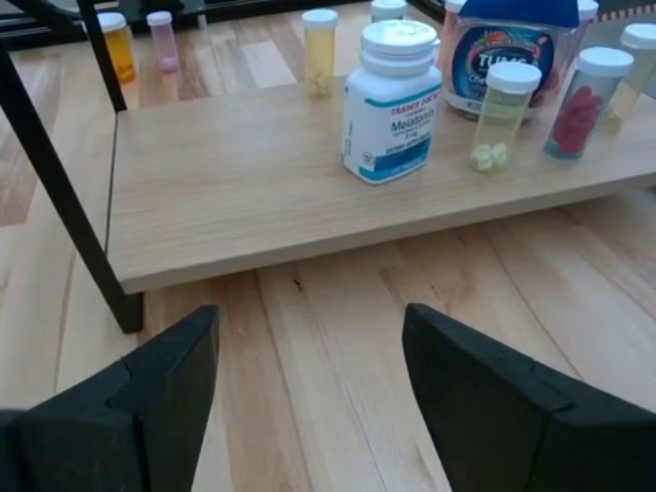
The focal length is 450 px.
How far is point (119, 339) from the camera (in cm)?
26.2
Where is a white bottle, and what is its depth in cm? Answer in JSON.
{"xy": [395, 82], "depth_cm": 23.6}
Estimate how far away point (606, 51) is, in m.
0.252
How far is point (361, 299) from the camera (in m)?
0.272
